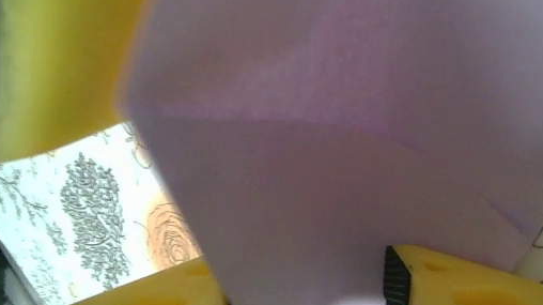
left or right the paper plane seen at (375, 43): Right.
